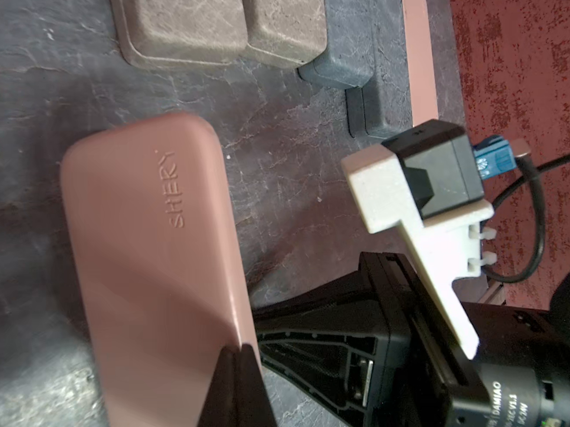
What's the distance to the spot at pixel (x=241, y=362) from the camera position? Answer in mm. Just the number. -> 86
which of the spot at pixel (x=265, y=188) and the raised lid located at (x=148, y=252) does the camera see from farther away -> spot at pixel (x=265, y=188)
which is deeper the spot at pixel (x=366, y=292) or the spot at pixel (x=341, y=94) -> spot at pixel (x=341, y=94)
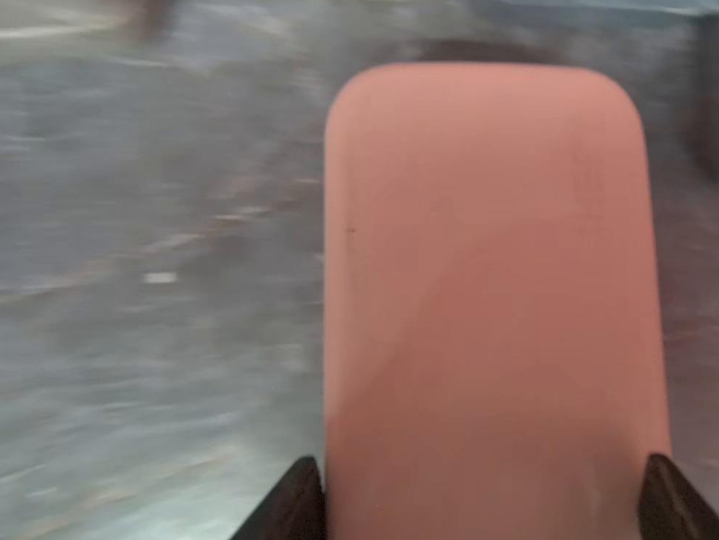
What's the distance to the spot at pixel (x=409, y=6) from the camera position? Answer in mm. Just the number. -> 128
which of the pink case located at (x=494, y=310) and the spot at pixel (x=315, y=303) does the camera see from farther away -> spot at pixel (x=315, y=303)
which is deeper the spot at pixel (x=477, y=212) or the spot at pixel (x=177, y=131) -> spot at pixel (x=177, y=131)
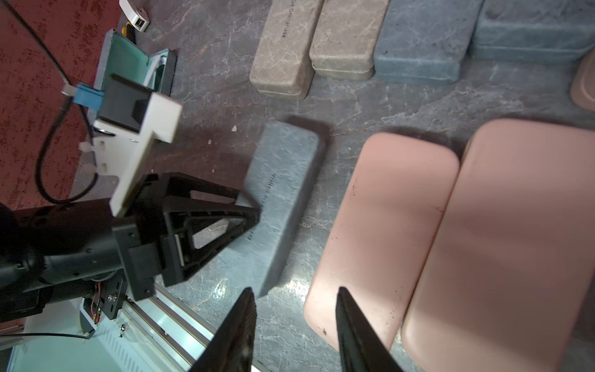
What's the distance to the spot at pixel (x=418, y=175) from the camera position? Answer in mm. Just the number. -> 153
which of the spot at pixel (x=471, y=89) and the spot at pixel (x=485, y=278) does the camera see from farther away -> spot at pixel (x=471, y=89)
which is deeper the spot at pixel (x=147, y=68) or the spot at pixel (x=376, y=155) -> spot at pixel (x=147, y=68)
